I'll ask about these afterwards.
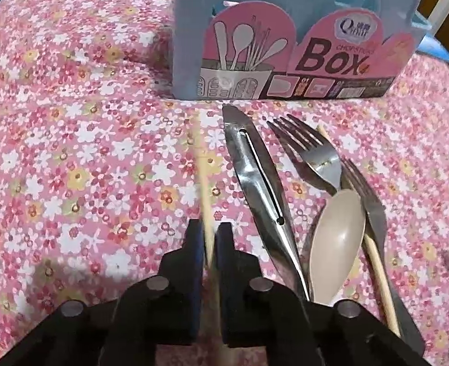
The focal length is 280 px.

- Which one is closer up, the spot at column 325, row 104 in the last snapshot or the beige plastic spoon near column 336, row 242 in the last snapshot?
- The beige plastic spoon near column 336, row 242 in the last snapshot is nearer.
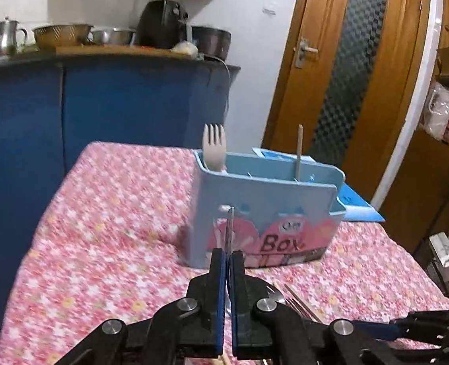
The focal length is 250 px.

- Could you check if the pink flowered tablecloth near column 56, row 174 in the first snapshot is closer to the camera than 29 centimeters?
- yes
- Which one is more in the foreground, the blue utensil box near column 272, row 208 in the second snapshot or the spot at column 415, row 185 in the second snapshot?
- That would be the blue utensil box near column 272, row 208 in the second snapshot.
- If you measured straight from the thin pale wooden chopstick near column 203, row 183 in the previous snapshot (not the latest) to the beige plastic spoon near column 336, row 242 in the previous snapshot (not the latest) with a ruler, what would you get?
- About 7.0 centimeters, straight-line.
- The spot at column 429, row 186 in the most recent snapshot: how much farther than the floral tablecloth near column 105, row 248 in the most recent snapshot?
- 66.5 centimeters, approximately.
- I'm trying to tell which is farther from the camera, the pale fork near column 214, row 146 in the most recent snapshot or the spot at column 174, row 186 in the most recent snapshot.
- That's the spot at column 174, row 186 in the most recent snapshot.
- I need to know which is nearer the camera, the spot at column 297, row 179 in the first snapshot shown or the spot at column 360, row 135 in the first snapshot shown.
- The spot at column 297, row 179 in the first snapshot shown is closest.
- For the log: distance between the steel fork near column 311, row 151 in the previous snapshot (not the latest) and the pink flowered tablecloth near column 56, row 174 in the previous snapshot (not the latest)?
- Close to 13.7 centimeters.
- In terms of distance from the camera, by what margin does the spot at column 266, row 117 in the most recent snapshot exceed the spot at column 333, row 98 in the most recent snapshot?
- About 24.9 centimeters.
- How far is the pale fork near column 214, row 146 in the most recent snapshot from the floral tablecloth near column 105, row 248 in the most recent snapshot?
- About 16.9 centimeters, straight-line.
